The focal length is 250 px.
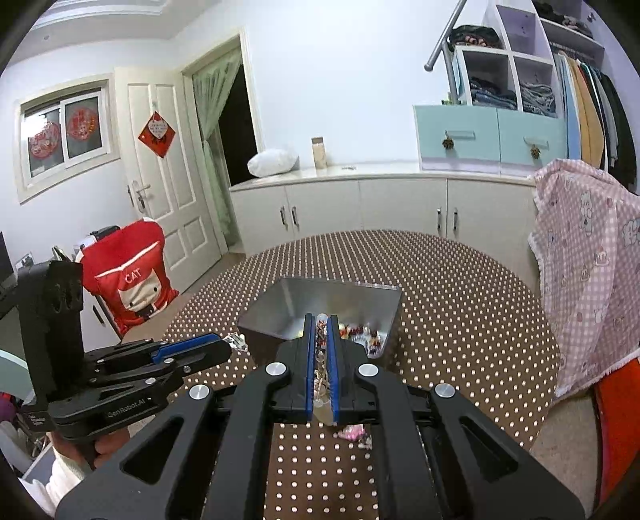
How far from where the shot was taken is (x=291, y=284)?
289 millimetres

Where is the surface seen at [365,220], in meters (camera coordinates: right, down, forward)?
(0.200, -0.180, 1.065)

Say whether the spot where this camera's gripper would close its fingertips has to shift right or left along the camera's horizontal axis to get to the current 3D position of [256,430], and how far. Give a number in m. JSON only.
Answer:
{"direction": "left", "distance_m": 0.017}

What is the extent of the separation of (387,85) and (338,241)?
1142mm

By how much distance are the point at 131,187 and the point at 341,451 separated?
1.894 m

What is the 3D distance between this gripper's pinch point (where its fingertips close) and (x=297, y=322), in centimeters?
18.9

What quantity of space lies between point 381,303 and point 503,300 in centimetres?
18.9

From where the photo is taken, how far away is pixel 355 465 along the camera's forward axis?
0.142m

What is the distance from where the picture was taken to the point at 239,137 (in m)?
2.038

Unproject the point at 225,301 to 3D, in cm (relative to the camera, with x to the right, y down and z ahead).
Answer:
(-15.3, 6.5, 38.0)

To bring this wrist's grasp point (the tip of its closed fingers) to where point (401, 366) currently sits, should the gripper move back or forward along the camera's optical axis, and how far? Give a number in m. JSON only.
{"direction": "forward", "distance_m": 0.094}

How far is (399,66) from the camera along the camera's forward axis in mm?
997

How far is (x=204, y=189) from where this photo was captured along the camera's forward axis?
6.890 feet

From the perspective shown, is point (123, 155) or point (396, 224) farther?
point (123, 155)

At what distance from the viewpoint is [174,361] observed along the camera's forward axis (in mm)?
131

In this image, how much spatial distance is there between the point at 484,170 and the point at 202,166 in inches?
87.76

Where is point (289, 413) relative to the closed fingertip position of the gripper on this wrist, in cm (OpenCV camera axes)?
(-1.0, 0.9, -6.6)

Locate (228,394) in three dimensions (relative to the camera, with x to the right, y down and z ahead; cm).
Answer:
(-3.0, 4.3, 6.8)

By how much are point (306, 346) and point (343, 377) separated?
0.021 m

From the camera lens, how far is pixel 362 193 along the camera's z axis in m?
1.014

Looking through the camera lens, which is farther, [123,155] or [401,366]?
[123,155]

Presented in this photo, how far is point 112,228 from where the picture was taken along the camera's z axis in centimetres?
110.9

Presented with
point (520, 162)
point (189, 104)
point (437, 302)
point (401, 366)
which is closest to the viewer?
point (401, 366)

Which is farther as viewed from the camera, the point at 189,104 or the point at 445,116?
the point at 189,104

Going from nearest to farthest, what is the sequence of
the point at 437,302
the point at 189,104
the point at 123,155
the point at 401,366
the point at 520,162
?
the point at 401,366 → the point at 437,302 → the point at 520,162 → the point at 123,155 → the point at 189,104

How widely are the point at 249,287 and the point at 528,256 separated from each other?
108.5 cm

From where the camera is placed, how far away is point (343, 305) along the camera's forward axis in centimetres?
27.2
